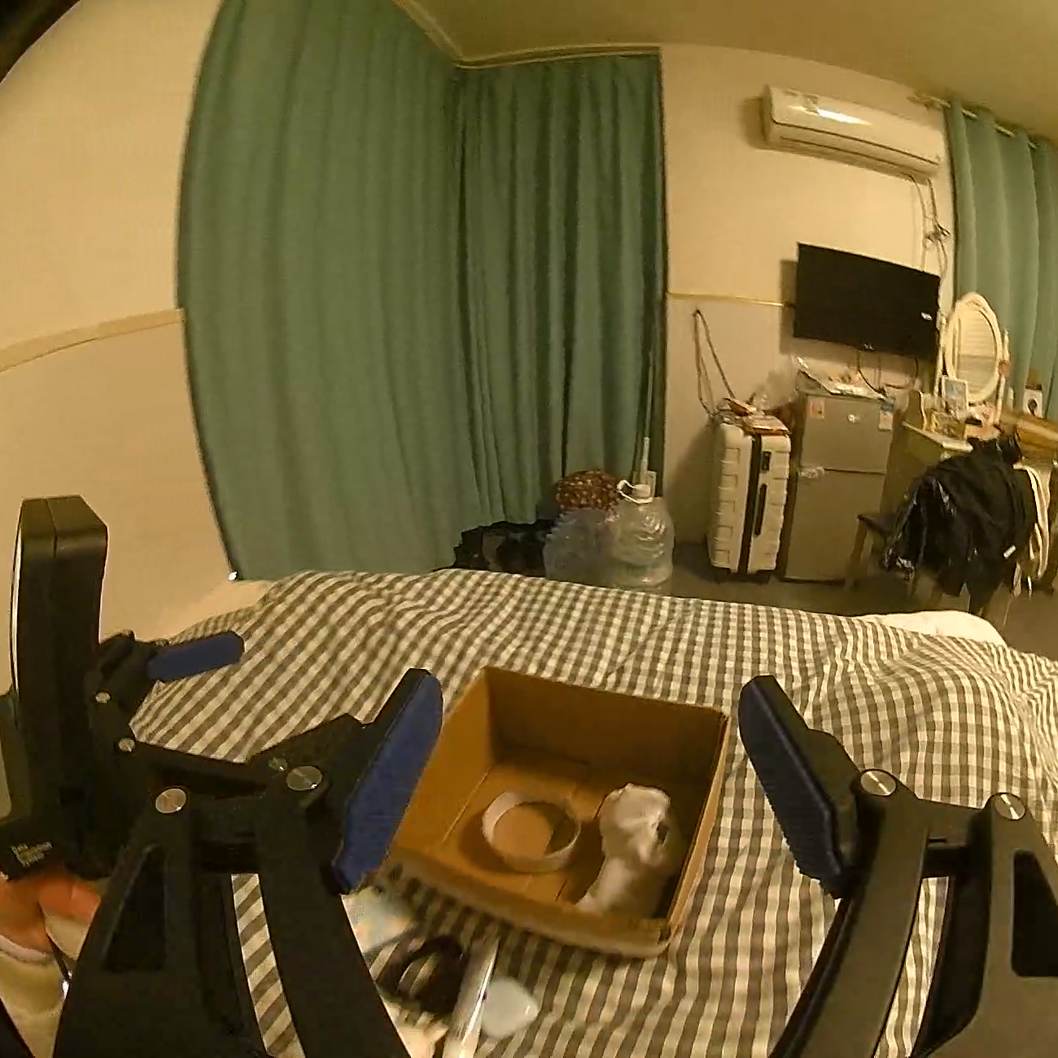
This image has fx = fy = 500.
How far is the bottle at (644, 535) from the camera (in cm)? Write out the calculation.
Actual size ≈ 23.2 cm
Edge pixels: (609, 534), (673, 537)
Size in the image = √((673 − 609)² + (537 − 534)²) = 64 px
Distance = focal length × actual size ÷ size in the image = 500 × 23.2 ÷ 64 = 181.2 cm
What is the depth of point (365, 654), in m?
0.498
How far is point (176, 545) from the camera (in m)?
0.672
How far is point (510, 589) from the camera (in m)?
0.676
